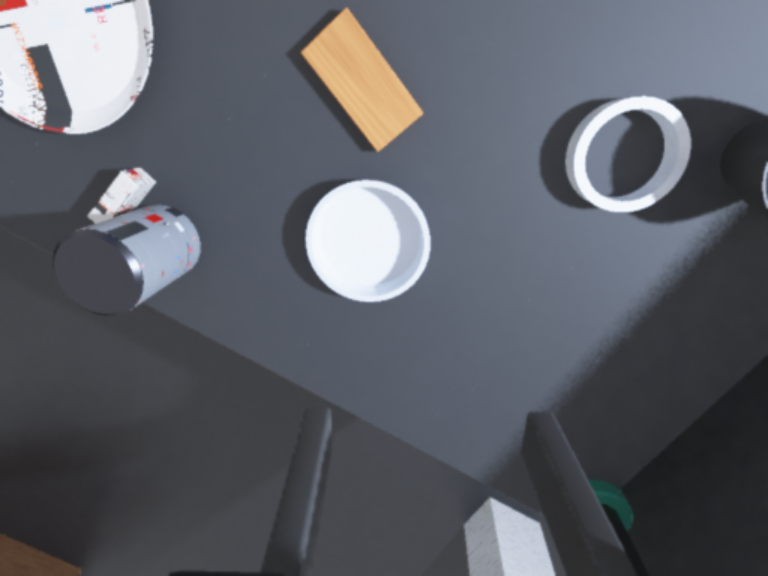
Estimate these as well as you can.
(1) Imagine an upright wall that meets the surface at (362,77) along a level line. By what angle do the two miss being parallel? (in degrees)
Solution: approximately 90 deg
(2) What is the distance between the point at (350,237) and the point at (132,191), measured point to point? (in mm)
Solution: approximately 204mm
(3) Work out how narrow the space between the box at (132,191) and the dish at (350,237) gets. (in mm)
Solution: approximately 158mm
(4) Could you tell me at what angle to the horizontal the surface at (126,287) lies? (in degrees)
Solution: approximately 1 deg
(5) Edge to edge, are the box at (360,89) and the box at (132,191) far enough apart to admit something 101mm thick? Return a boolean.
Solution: true
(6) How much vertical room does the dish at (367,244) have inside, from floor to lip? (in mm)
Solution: approximately 22mm
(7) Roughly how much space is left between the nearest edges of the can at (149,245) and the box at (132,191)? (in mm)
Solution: approximately 5mm
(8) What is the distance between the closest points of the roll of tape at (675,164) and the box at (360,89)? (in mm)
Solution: approximately 132mm
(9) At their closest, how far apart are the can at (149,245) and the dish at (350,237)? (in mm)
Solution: approximately 114mm
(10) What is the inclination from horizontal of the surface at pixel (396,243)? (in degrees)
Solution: approximately 0 deg
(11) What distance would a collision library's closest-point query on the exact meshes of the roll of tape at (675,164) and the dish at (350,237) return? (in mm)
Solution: approximately 133mm
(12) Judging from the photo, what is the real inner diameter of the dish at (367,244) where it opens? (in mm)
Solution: approximately 107mm
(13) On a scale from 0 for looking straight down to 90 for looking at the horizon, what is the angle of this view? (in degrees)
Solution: approximately 22 deg
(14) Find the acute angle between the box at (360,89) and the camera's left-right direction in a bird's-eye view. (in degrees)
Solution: approximately 51 deg
